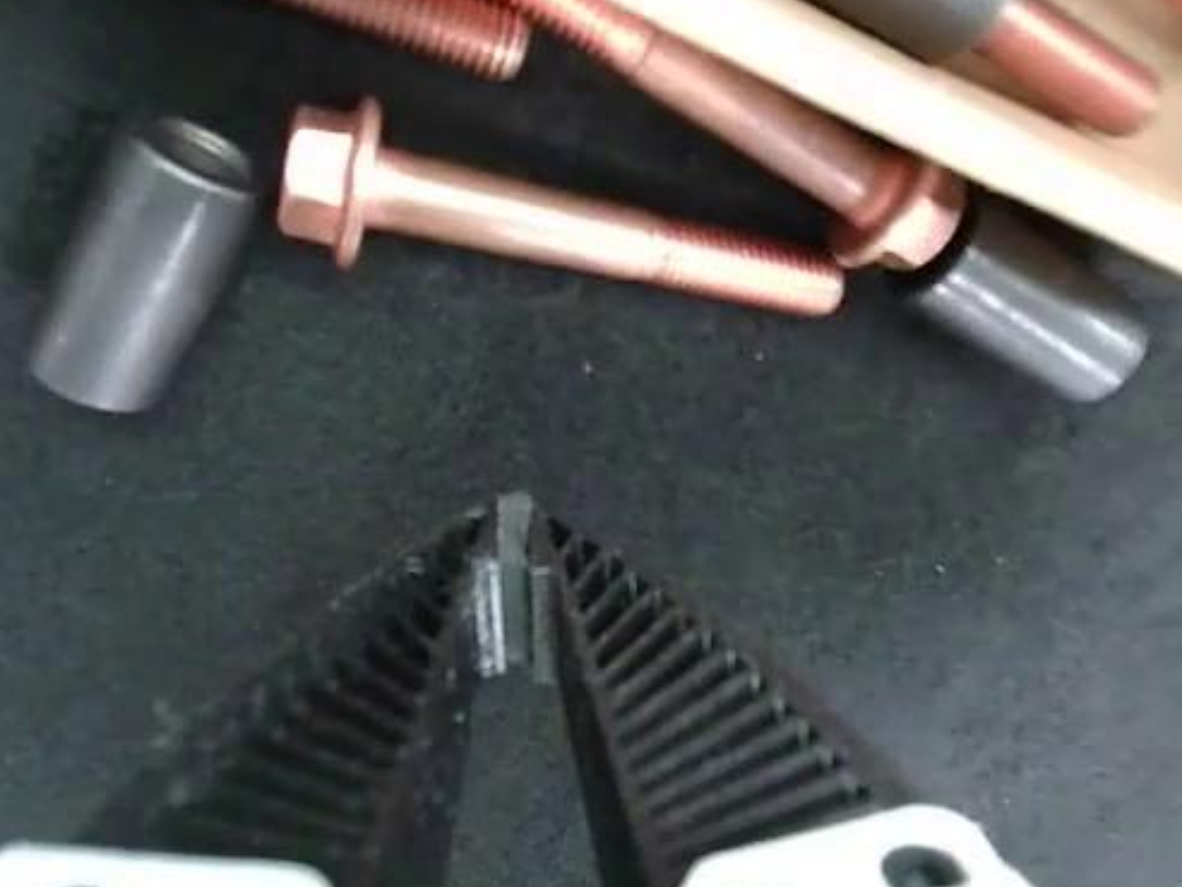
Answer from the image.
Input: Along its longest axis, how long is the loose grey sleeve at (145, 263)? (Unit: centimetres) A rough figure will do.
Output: 4
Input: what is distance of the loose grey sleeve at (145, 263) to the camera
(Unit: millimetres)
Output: 122
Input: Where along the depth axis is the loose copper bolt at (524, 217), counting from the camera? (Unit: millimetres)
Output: 133
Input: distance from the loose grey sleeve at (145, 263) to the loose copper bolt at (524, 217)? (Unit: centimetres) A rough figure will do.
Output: 4
